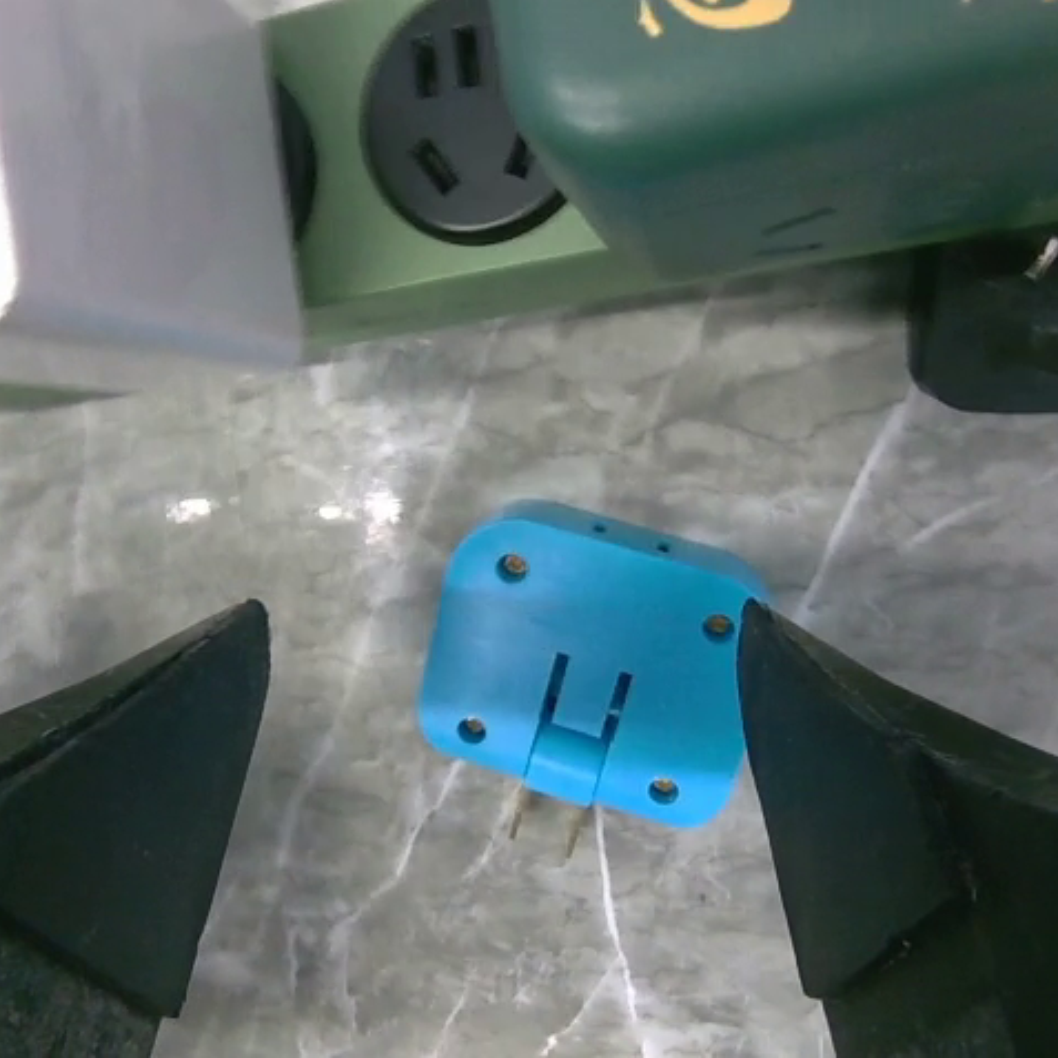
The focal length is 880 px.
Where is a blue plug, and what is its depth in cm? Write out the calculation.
Position in the image: (591, 690)
Edges: (565, 798), (626, 523)
Size in the image = √((626 - 565)² + (798 - 523)²) = 282 px
Physical size ≈ 5.7 cm
Distance = focal length · physical size / size in the image = 880 · 5.7 / 282 = 17.8 cm
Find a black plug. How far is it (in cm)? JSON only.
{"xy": [1045, 327], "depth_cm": 13.7}
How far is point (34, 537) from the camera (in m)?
0.202
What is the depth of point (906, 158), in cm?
7.1
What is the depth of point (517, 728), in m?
0.173
